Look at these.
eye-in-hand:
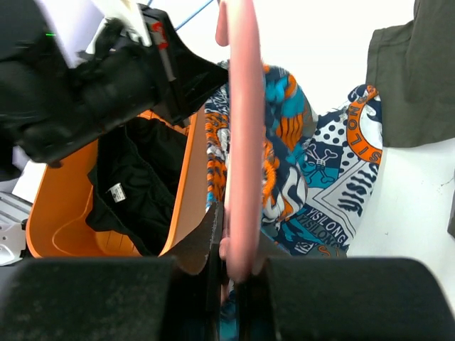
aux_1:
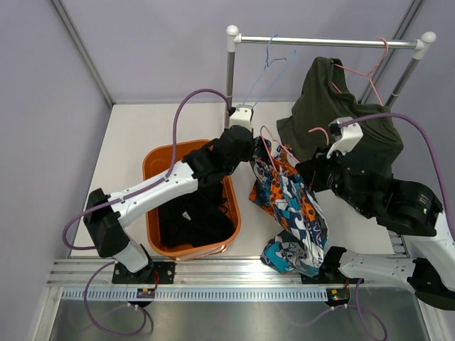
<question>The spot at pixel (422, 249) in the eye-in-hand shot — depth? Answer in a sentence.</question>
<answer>From the lens, the spot at pixel (422, 249) in the eye-in-hand shot is about 43.7 centimetres away.</answer>
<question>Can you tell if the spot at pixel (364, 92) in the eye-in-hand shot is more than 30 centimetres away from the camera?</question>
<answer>Yep</answer>
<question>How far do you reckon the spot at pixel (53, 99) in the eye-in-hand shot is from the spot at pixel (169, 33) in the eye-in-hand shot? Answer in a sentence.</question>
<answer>The distance separating the spot at pixel (53, 99) in the eye-in-hand shot and the spot at pixel (169, 33) in the eye-in-hand shot is roughly 10.5 centimetres.</answer>
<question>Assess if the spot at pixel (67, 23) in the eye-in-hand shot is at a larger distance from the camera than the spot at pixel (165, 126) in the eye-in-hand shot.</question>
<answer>Yep</answer>
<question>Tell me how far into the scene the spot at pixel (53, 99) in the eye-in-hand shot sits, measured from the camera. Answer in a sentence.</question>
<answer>The distance from the camera to the spot at pixel (53, 99) in the eye-in-hand shot is 17.5 centimetres.</answer>
